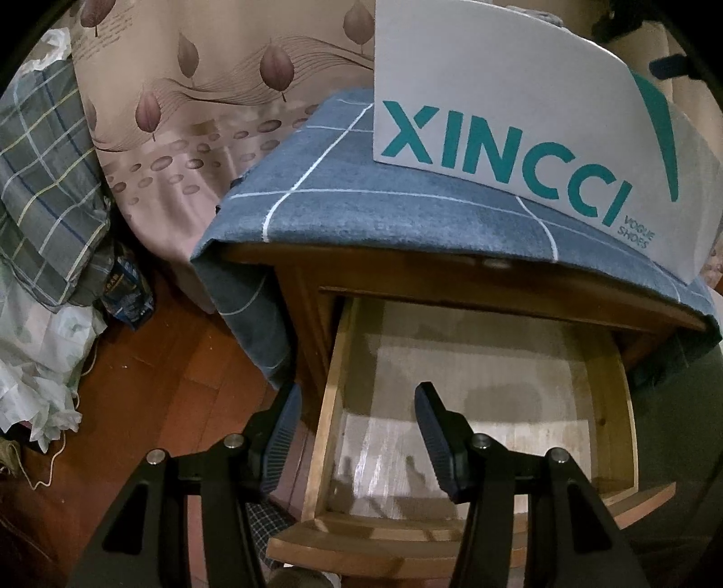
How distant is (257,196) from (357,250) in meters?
0.060

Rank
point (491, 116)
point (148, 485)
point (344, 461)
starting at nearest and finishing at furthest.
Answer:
point (148, 485)
point (491, 116)
point (344, 461)

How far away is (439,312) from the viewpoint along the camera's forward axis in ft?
1.169

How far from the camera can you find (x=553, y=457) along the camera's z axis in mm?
60

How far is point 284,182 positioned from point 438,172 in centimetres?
9.0

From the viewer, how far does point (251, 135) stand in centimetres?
37.6

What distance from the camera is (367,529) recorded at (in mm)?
161

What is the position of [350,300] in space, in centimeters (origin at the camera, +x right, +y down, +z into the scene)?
(-0.6, -1.1, 28.3)

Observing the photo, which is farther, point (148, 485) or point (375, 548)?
point (375, 548)

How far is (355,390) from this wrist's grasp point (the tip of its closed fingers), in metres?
0.175

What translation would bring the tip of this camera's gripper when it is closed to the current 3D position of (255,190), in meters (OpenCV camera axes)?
(-0.054, -0.100, 0.003)

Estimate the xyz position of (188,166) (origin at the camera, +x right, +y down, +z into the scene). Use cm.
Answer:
(-31.6, -27.2, 39.9)

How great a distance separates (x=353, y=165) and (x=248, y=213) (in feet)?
0.239

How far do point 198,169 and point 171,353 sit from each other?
0.461 metres

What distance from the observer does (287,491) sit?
434 millimetres

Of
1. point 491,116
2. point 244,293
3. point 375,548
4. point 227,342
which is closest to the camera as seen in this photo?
point 491,116

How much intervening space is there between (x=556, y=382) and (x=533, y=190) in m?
0.281

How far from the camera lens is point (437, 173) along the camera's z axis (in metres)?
0.149

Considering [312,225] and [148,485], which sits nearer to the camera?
[148,485]

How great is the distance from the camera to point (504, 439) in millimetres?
257

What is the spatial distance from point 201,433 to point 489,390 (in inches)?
21.84

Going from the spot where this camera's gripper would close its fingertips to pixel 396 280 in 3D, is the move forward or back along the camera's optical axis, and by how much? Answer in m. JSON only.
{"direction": "forward", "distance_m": 0.051}

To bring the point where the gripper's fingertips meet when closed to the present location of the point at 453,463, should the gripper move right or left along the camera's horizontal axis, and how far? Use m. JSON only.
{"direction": "right", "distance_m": 0.029}

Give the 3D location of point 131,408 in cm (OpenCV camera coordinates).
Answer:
(-57.6, 24.7, 50.5)

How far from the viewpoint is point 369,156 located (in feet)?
0.533

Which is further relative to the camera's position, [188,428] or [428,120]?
[188,428]

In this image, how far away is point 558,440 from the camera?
245 millimetres
